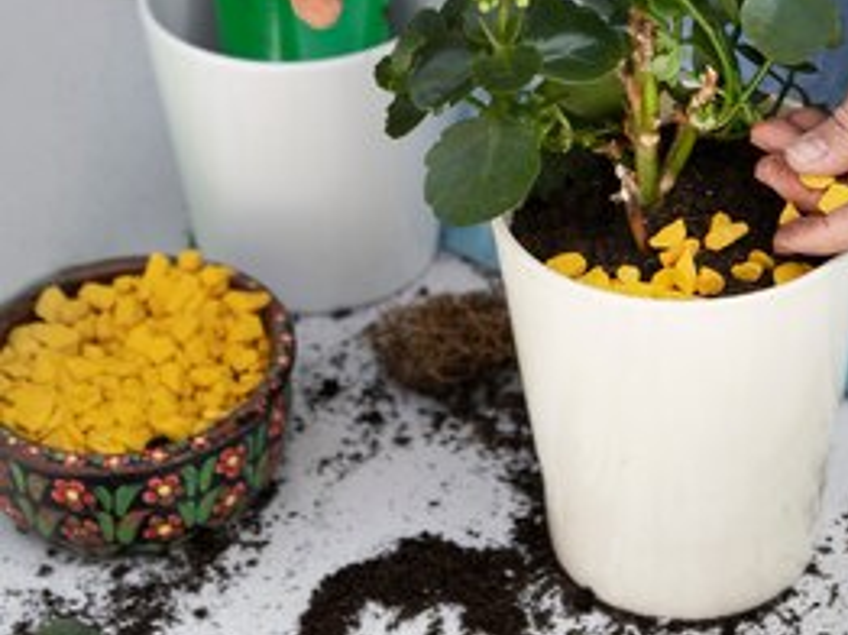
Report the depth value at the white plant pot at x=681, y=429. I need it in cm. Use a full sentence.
Along the camera's viewing axis, the white plant pot at x=681, y=429 is 146 centimetres out.
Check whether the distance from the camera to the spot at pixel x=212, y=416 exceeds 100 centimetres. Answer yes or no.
Yes.
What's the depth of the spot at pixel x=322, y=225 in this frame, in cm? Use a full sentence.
Along the camera's viewing axis, the spot at pixel x=322, y=225 is 168 centimetres out.
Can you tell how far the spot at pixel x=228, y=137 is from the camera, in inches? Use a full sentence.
Relative to the camera, the spot at pixel x=228, y=137 sits at a depth of 65 inches.
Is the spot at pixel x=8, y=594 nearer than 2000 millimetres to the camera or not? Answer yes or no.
Yes.
